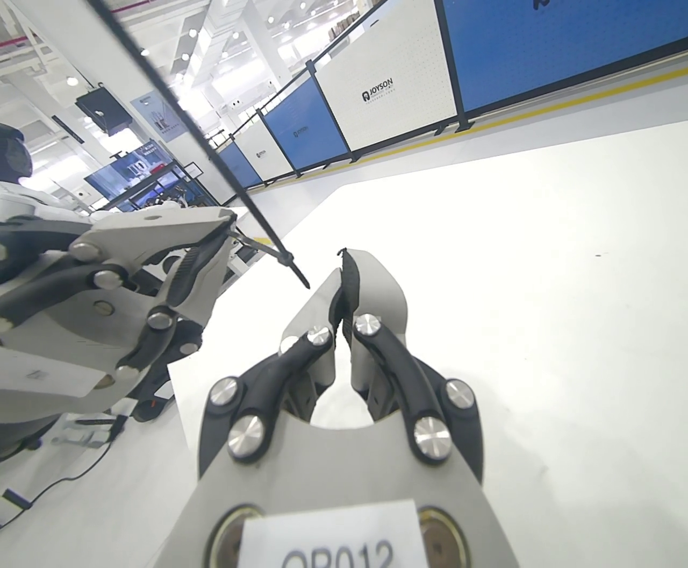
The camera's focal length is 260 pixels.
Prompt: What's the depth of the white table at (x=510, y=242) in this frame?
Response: About 0.26 metres.

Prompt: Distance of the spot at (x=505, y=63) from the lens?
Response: About 1.73 metres.

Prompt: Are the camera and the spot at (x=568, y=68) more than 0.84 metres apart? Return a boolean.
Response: True

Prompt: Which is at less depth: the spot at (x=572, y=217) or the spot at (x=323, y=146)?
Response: The spot at (x=572, y=217).

